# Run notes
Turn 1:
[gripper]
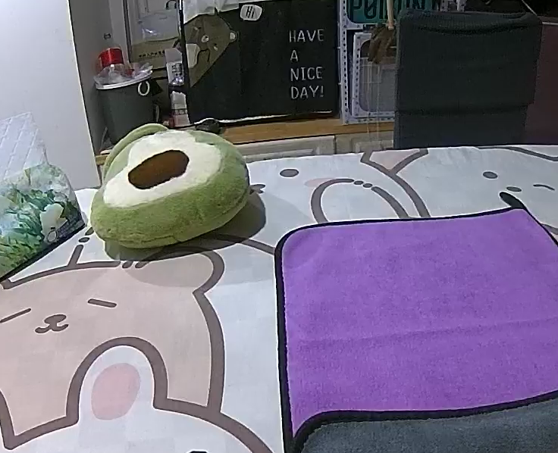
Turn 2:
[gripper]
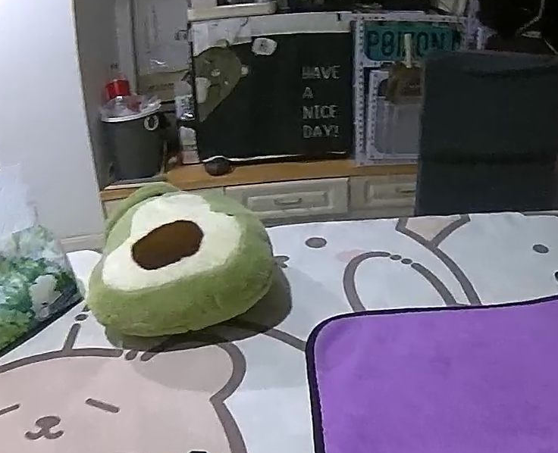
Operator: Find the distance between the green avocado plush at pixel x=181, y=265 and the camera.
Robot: 0.485 m
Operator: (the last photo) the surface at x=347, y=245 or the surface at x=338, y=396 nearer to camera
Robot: the surface at x=338, y=396
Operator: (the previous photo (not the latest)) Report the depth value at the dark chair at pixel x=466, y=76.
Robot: 1.359 m
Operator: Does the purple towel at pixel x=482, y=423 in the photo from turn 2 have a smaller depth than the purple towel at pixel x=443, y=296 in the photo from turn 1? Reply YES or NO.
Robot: YES
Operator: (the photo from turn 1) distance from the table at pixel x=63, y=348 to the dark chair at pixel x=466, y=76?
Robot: 1.197 m
